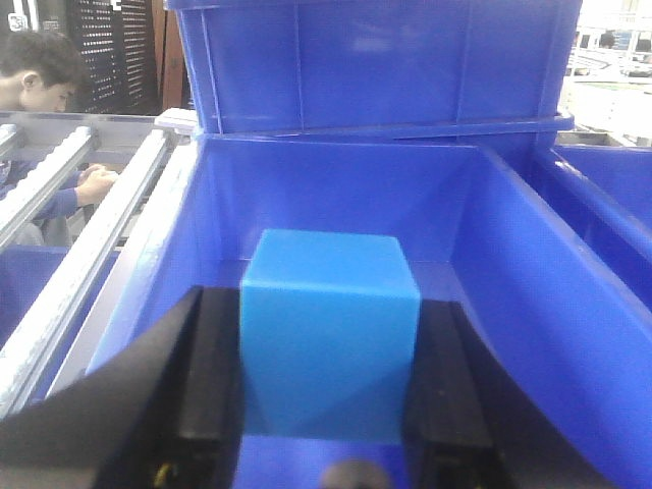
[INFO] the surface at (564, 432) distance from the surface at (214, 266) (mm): 388
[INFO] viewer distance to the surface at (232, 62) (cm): 56.8
